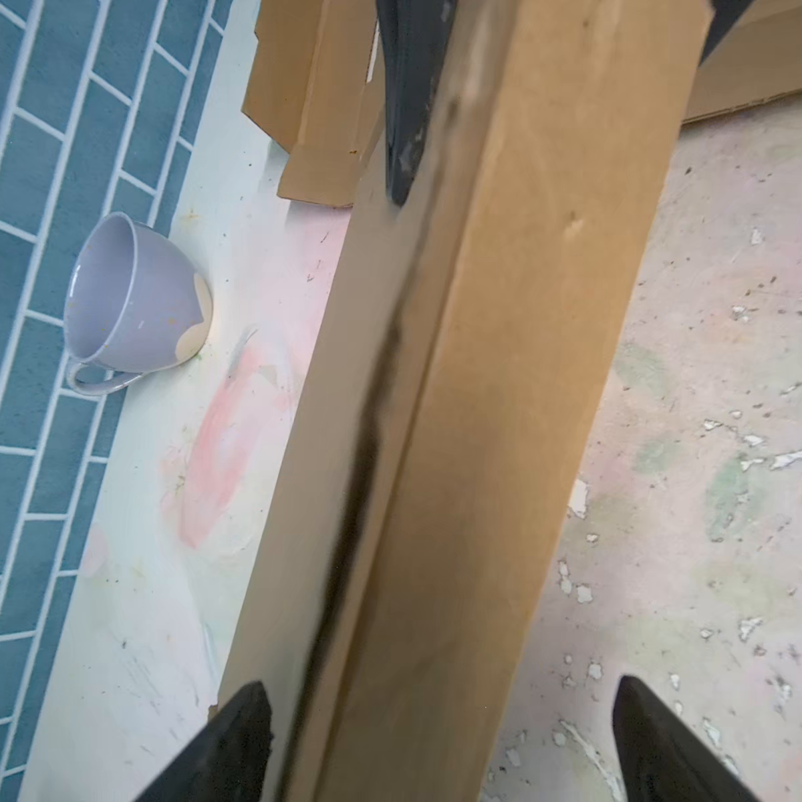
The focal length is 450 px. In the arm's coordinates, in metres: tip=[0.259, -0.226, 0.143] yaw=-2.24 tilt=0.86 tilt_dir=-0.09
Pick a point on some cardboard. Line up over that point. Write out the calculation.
Cardboard: at (795, 43)
Where the gripper would land: (432, 699)
Error right in the image: about 0.106 m
Error up in the image: about 0.221 m
Image right, in the arm's axes = (cos(yaw), sin(yaw)) = (cos(-2.24), sin(-2.24)) = (-0.620, -0.784)
Image up, in the arm's axes = (-sin(yaw), cos(yaw)) = (0.784, -0.620)
Move = error right * image right + error up * image up = 0.106 * (-0.620, -0.784) + 0.221 * (0.784, -0.620) = (0.108, -0.220) m
New position = tip + move = (0.259, -0.226) + (0.108, -0.220) = (0.367, -0.446) m
Distance to move = sqrt(0.108^2 + (-0.220)^2) = 0.245 m
Lined up to begin with (within 0.02 m)? 0.245 >= 0.02, so no
